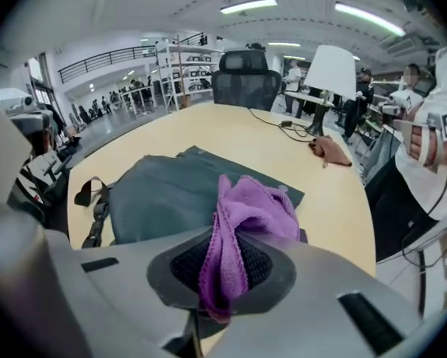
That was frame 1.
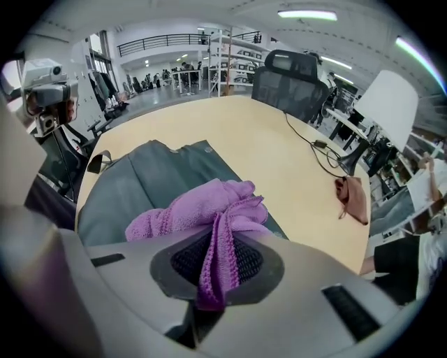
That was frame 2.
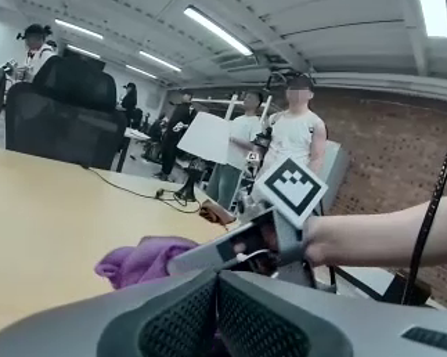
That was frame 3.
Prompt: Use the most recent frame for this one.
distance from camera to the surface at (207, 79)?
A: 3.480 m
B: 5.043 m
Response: B

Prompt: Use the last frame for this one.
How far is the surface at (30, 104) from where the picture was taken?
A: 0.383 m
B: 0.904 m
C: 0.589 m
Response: C

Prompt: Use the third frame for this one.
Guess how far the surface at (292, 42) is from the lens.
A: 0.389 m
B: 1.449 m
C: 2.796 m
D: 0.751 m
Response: C

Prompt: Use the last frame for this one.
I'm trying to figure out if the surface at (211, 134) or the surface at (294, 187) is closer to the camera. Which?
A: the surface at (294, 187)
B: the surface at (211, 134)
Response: A

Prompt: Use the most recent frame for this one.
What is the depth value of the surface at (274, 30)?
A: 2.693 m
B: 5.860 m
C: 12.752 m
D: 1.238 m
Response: A

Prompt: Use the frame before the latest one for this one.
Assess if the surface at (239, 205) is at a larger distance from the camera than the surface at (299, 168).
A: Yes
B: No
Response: B

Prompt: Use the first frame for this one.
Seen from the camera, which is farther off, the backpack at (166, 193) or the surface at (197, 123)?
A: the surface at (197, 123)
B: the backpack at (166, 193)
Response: A

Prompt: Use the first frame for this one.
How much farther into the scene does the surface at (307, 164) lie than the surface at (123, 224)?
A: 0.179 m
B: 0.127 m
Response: A

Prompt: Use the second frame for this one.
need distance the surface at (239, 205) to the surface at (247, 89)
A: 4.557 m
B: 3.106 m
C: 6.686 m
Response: A

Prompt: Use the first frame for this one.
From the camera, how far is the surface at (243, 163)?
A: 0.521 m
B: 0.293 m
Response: B

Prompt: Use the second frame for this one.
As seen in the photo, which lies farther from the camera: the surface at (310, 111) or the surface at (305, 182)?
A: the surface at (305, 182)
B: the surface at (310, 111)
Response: B

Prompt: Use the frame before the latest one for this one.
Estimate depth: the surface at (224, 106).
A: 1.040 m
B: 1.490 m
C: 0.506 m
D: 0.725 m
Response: C

